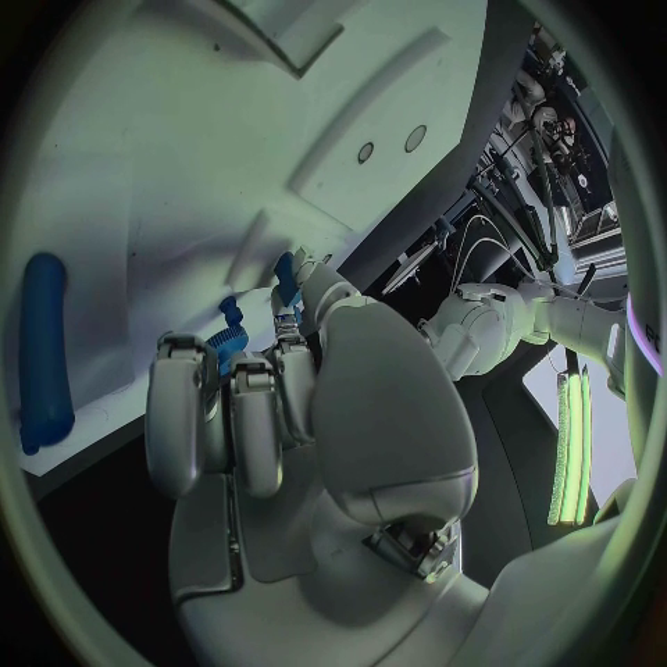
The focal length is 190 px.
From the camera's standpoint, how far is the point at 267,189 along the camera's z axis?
3.16 inches

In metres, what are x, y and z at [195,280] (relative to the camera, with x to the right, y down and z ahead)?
(-0.076, -0.024, 0.089)

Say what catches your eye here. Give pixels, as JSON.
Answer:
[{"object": "long blue bar", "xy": [45, 349]}]

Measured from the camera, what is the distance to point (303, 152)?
0.247ft

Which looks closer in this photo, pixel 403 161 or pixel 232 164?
pixel 232 164

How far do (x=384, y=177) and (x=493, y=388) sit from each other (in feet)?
8.494

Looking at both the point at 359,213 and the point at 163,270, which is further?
the point at 359,213

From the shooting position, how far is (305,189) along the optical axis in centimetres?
8.8

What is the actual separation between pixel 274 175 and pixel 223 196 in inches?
1.03

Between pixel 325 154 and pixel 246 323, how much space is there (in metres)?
0.150

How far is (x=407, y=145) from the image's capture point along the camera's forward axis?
0.101 m

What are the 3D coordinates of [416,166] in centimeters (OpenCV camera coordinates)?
(8.2, -12.7, 13.8)

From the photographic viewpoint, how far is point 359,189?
4.61 inches

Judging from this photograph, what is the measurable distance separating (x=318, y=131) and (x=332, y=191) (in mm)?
33

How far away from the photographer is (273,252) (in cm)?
11.4

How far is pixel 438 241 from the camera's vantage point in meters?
1.222

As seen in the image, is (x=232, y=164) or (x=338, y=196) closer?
(x=232, y=164)

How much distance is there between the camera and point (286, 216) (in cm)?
10.2
